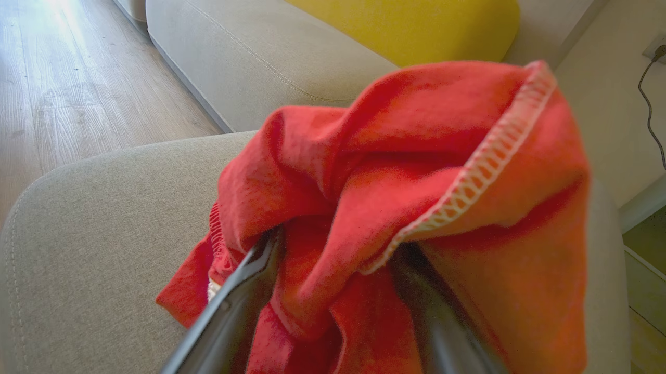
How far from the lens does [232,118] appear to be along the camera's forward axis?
0.649 m

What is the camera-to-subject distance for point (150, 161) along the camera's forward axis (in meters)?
0.220

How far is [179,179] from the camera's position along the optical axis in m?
0.210

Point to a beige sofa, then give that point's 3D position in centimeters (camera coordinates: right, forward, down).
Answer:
(260, 57), at (-14.8, 52.7, -26.4)

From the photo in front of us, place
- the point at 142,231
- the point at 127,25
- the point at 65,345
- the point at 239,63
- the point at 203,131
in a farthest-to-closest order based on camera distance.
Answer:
the point at 127,25, the point at 203,131, the point at 239,63, the point at 142,231, the point at 65,345

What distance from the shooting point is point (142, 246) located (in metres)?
0.162

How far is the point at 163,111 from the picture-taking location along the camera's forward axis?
83.2 cm

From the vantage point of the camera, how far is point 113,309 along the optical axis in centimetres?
13.6

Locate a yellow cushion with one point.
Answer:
(417,26)

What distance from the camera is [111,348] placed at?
4.88 inches

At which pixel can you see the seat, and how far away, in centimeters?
(103, 233), 16.5 centimeters

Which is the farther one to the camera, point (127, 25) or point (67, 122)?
point (127, 25)

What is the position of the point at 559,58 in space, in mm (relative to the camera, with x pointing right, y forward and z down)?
(641, 691, -357)

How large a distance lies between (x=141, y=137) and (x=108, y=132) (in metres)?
0.088

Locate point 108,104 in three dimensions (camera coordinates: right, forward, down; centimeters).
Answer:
(-70.7, 78.6, -25.5)

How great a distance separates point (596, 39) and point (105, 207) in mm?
1052

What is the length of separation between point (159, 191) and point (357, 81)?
1.369ft

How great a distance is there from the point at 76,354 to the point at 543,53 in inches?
39.87

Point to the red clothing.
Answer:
(405, 155)

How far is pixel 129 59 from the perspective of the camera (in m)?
1.006

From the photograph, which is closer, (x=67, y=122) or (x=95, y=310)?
(x=95, y=310)
